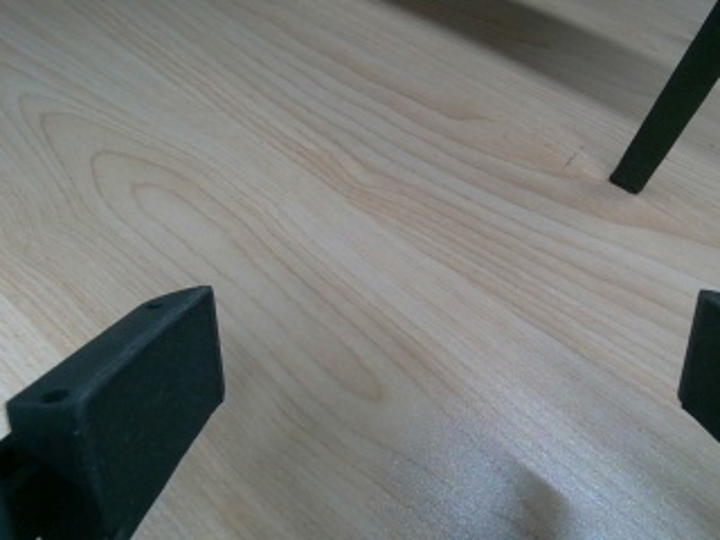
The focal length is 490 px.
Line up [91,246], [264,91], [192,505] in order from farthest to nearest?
[264,91] → [91,246] → [192,505]

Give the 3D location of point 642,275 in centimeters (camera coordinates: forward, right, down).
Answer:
(18.6, 11.3, 0.2)

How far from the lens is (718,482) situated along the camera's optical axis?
0.136 m

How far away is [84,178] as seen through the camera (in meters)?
0.191

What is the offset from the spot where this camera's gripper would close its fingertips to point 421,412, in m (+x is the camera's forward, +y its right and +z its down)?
(0.033, -0.001, 0.036)

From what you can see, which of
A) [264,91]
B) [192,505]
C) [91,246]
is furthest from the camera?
[264,91]

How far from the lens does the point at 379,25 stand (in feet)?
0.966

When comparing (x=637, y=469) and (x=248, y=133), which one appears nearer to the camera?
(x=637, y=469)

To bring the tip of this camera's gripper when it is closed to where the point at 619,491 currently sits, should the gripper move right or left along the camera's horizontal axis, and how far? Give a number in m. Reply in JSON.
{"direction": "right", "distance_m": 0.055}

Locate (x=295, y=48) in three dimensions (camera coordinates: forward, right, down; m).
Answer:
(0.264, -0.034, -0.118)

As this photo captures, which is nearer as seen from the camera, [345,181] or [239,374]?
[239,374]

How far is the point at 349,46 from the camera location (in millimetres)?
274

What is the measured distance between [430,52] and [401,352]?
0.637 feet

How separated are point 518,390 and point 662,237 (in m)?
0.108

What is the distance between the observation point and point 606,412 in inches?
5.83

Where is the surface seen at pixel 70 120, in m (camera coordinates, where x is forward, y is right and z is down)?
(0.206, -0.115, -0.060)

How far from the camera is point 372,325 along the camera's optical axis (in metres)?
0.162

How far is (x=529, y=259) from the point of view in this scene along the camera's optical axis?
186mm

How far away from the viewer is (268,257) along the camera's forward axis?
176 millimetres

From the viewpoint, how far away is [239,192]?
7.57 inches

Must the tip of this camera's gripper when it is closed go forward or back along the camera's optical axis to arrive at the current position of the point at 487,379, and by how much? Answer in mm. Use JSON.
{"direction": "forward", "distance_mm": 42}

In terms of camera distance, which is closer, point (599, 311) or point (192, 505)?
point (192, 505)

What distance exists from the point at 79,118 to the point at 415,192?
0.138m

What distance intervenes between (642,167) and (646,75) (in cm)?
12.7

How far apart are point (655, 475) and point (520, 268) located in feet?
0.267

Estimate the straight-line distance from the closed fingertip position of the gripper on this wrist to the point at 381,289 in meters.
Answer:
0.062
